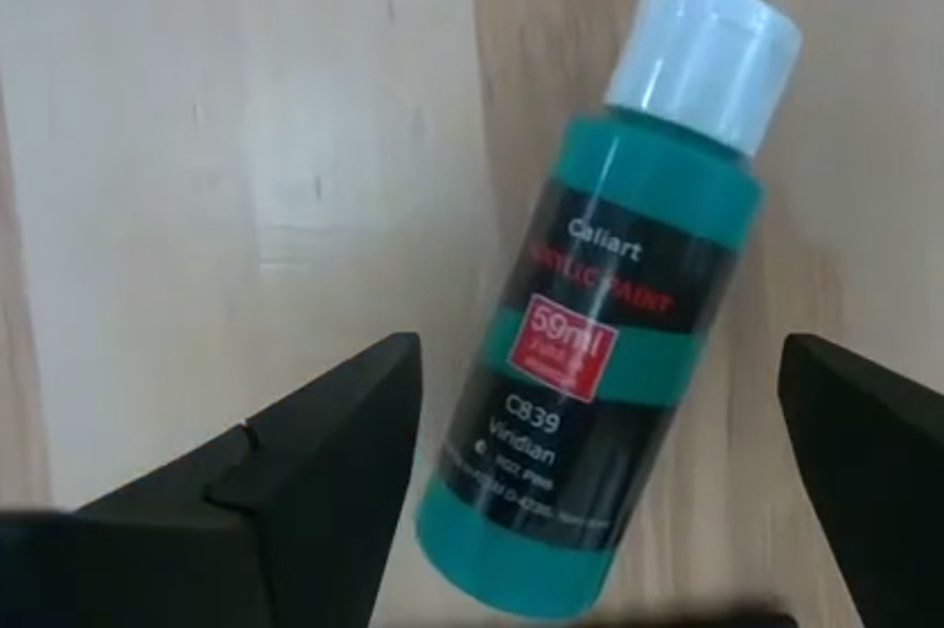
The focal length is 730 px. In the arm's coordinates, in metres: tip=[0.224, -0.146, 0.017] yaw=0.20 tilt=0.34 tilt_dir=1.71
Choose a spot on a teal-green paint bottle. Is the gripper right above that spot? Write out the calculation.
Teal-green paint bottle: at (592, 358)
Where the gripper would land: (619, 355)
Offset right in the picture ~ -0.004 m
Offset up in the picture ~ 0.001 m
Picture right, in the arm's axes = (cos(yaw), sin(yaw)) = (cos(0.20), sin(0.20)) = (0.980, 0.199)
Picture up, in the arm's axes = (-sin(yaw), cos(yaw)) = (-0.199, 0.980)
Move = offset right * picture right + offset up * picture up = -0.004 * (0.980, 0.199) + 0.001 * (-0.199, 0.980) = (-0.004, 0.000) m
Goal = tip + move = (0.224, -0.146) + (-0.004, 0.000) = (0.220, -0.146) m
Distance to move = sqrt((-0.004)**2 + 0.000**2) = 0.004 m
Lined up (within 0.02 m)? 0.004 < 0.02, so yes
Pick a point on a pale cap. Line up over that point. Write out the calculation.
Pale cap: at (712, 53)
Where the gripper would land: (619, 355)
Offset right in the picture ~ 0.014 m
Offset up in the picture ~ 0.045 m
Picture right, in the arm's axes = (cos(yaw), sin(yaw)) = (cos(0.20), sin(0.20)) = (0.980, 0.199)
Picture up, in the arm's axes = (-sin(yaw), cos(yaw)) = (-0.199, 0.980)
Move = offset right * picture right + offset up * picture up = 0.014 * (0.980, 0.199) + 0.045 * (-0.199, 0.980) = (0.005, 0.047) m
Goal = tip + move = (0.224, -0.146) + (0.005, 0.047) = (0.229, -0.099) m
Distance to move = sqrt(0.005**2 + 0.047**2) = 0.047 m
Lined up already (within 0.02 m)? 0.047 >= 0.02, so no
